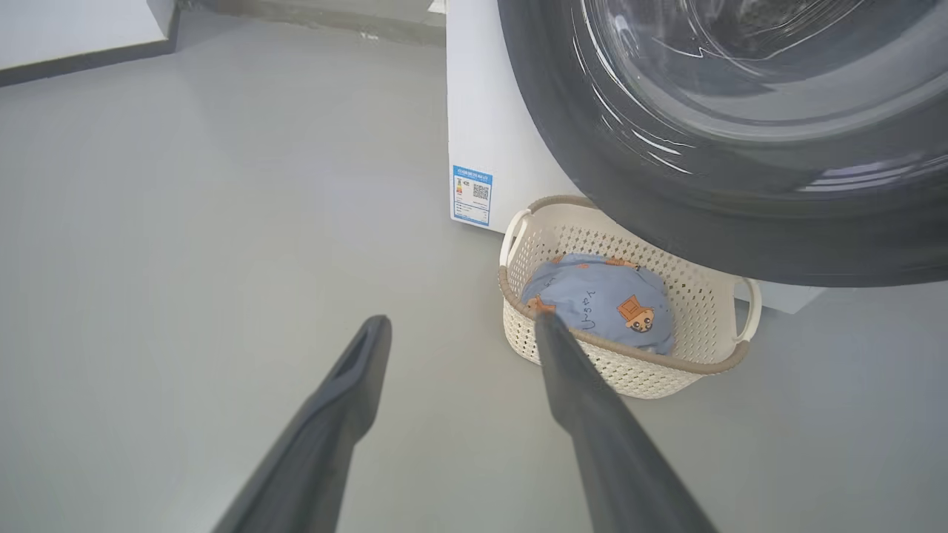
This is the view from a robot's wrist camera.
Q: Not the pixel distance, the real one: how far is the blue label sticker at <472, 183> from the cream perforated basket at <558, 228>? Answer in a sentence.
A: In the real scene, the blue label sticker at <472, 183> and the cream perforated basket at <558, 228> are separated by 14.7 centimeters, point to point.
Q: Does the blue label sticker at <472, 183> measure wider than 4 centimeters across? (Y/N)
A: Y
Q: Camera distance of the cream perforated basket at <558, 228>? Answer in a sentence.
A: Relative to the camera, the cream perforated basket at <558, 228> sits at a depth of 54.7 centimeters.
